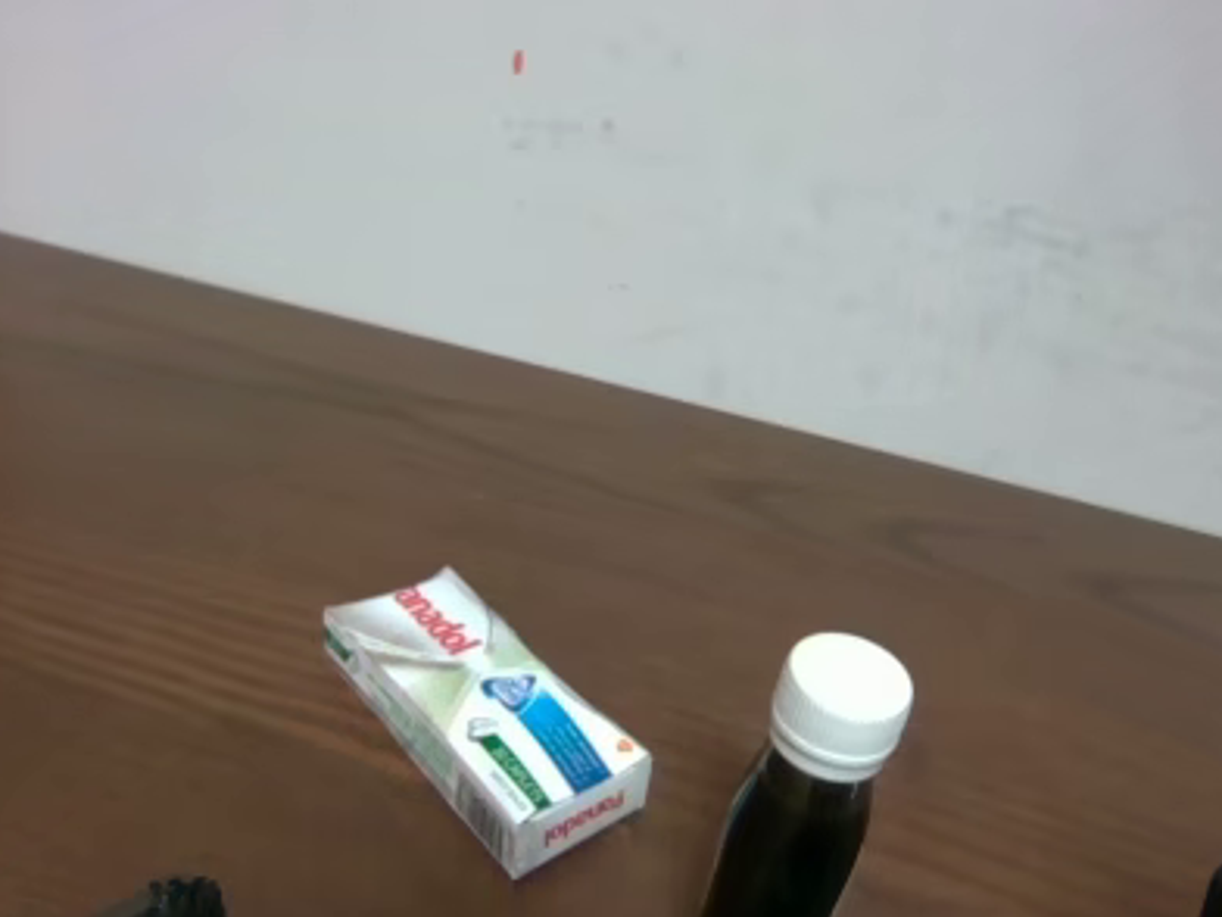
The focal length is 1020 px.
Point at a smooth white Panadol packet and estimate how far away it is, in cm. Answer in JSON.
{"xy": [534, 765], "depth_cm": 29.5}
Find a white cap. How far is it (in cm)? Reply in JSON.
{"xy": [846, 681], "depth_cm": 22.3}
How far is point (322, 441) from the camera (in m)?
0.495
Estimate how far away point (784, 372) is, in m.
0.596
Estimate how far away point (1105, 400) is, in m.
0.574
